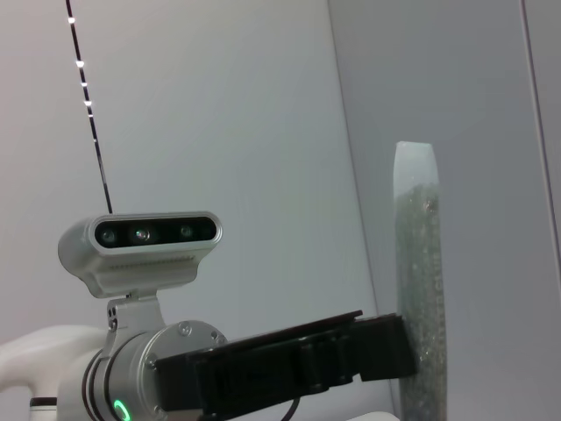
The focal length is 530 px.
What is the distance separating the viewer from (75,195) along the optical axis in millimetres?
707

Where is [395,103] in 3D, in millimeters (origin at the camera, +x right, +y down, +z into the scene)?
(136, -135, 663)

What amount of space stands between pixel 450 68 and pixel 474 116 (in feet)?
0.20

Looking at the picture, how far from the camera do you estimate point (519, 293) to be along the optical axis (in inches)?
19.87

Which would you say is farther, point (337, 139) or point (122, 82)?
point (337, 139)

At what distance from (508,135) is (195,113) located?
0.43 m

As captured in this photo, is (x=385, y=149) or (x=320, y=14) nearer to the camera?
(x=385, y=149)

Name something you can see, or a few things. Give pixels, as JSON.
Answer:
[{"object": "glue", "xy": [419, 289]}]

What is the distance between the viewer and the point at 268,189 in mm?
782

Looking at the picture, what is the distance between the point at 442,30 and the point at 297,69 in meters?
0.28

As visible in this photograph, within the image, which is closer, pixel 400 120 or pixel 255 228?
pixel 400 120

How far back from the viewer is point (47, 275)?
0.70m

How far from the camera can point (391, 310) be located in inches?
30.86

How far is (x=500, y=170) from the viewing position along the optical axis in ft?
1.64

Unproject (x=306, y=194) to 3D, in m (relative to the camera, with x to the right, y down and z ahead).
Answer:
(0.030, -0.027, 0.799)

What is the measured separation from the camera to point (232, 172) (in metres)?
0.77

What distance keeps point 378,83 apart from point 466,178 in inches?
8.21

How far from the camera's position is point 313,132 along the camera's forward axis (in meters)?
0.80
